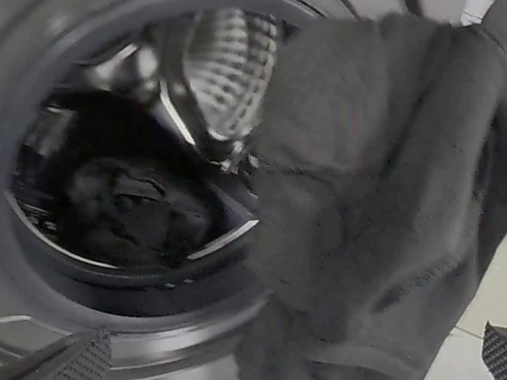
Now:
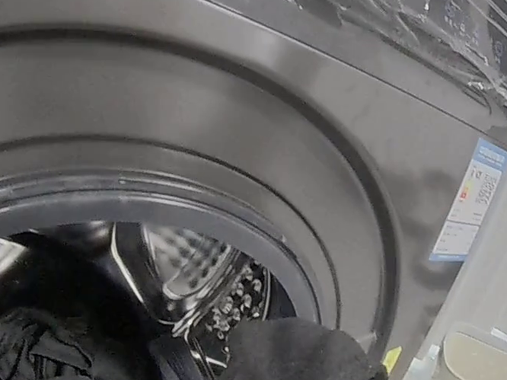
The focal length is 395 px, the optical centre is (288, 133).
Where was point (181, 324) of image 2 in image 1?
[228, 162]
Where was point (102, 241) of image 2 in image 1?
[152, 93]
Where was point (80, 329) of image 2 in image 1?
[149, 167]
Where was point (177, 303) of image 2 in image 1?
[224, 143]
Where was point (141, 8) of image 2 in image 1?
out of view
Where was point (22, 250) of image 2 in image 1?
[80, 114]
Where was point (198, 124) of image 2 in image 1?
out of view
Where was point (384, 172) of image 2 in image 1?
out of view
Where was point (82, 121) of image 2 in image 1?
out of view
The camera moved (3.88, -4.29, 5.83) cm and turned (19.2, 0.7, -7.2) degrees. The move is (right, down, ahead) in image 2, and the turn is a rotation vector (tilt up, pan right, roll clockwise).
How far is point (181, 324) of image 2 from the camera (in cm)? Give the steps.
In image 1: (228, 162)
Lens distortion: too large to triangulate
Estimated depth ≈ 56.5 cm
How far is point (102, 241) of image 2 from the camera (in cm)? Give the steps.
In image 1: (152, 93)
Lens distortion: too large to triangulate
Estimated depth ≈ 47.1 cm
